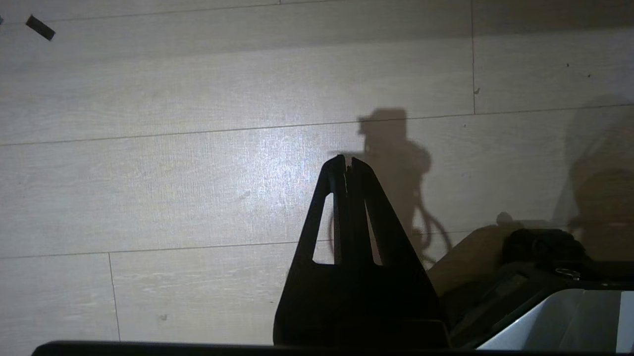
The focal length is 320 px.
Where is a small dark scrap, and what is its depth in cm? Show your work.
Position in the image: (40, 27)
Opposite edges: (27, 19), (53, 36)
Apparent size = √((53 − 27)² + (36 − 19)²) = 31 px
Actual size ≈ 4.8 cm
Distance = focal length × actual size ÷ apparent size = 320 × 4.8 ÷ 31 = 49.5 cm
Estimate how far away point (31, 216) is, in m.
0.569
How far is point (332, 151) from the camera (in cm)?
54.6
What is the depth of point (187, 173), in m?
0.554
